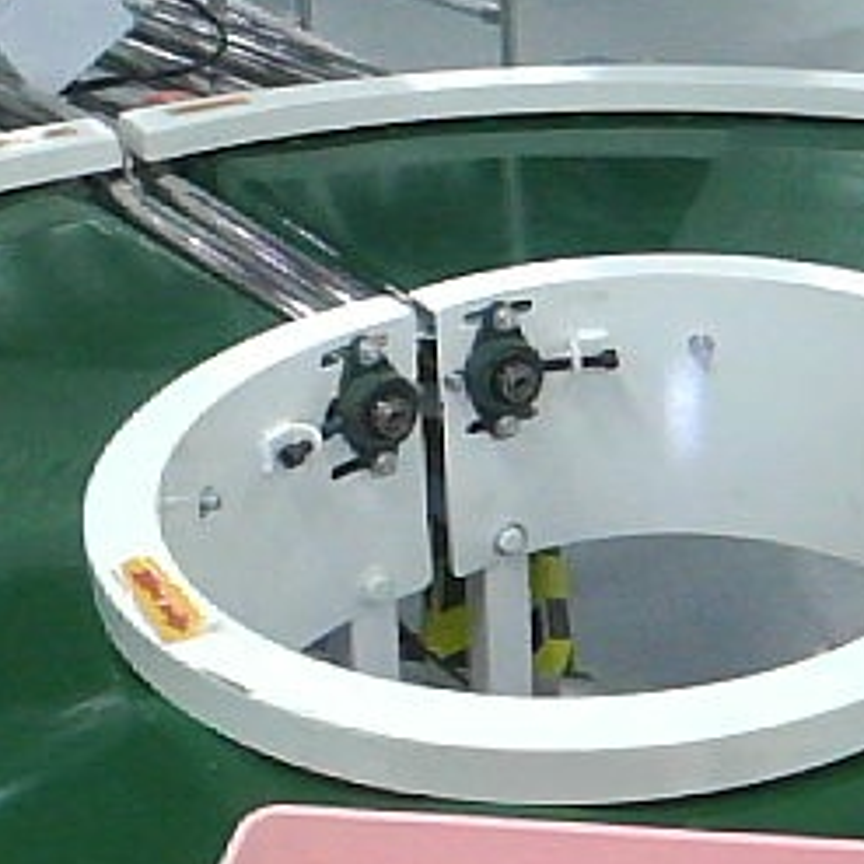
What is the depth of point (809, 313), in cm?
128.8
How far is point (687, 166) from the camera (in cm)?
179.5
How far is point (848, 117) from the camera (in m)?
1.75
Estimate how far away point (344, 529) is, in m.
1.25
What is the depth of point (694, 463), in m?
1.37
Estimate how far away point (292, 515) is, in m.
1.20
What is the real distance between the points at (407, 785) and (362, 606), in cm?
49.7
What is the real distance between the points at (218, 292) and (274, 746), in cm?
62.2
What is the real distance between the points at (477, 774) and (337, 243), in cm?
78.7
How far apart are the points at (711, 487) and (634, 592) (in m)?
1.02
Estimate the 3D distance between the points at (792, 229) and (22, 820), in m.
0.89
